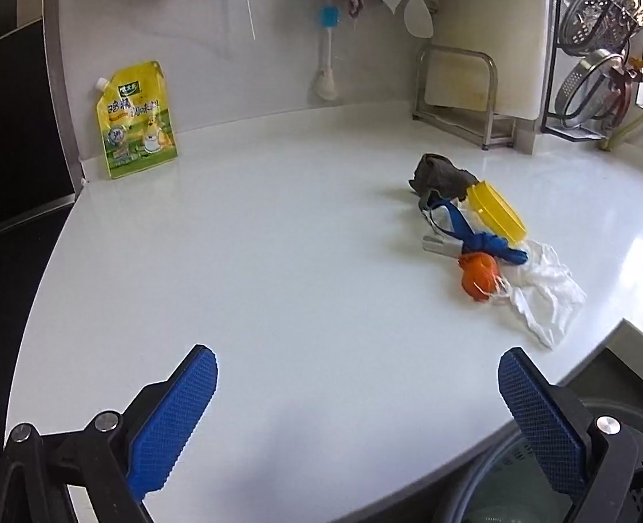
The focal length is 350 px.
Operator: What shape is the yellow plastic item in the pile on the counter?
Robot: Round, like a lid
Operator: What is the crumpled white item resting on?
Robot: The white counter
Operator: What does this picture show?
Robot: A gripper with two blue-padded fingers is over a white kitchen counter that has a yellow pouch near the wall and a small pile of mixed items on the right.
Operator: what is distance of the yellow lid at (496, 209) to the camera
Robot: 27.4 cm.
